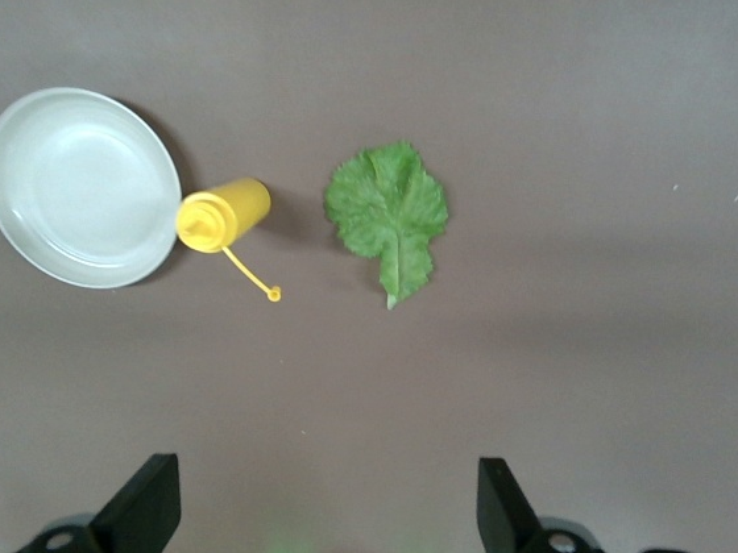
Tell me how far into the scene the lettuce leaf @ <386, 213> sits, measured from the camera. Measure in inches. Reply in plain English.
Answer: It's roughly 20.2 inches from the lens.
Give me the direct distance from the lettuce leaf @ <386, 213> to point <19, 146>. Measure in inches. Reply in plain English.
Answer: It comes to 14.7 inches.
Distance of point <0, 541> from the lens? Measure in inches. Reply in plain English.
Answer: Maybe 26.4 inches.
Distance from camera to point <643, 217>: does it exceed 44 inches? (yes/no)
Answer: No.
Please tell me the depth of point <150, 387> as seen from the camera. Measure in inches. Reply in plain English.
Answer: It's 23.5 inches away.
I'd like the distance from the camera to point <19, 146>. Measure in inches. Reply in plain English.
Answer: Looks like 19.9 inches.
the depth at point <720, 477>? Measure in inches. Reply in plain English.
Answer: Maybe 24.0 inches.
